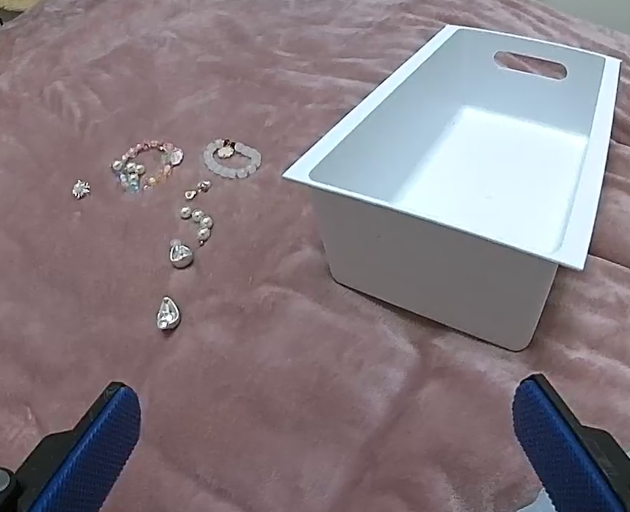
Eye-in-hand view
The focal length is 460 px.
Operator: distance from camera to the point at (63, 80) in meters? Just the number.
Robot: 0.598
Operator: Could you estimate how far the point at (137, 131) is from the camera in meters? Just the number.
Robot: 0.517
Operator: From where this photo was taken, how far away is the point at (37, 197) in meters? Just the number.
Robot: 0.457
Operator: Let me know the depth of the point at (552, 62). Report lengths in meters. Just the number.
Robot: 0.393
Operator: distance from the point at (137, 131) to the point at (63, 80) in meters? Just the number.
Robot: 0.225
